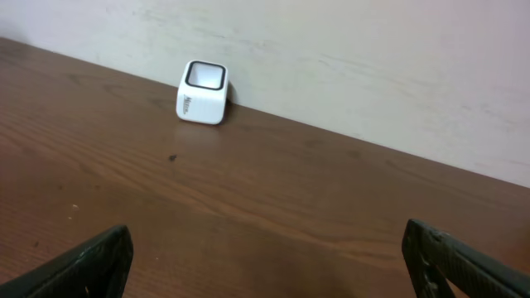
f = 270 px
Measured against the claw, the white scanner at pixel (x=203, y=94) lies left.
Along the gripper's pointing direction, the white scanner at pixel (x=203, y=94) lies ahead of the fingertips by 413 mm.
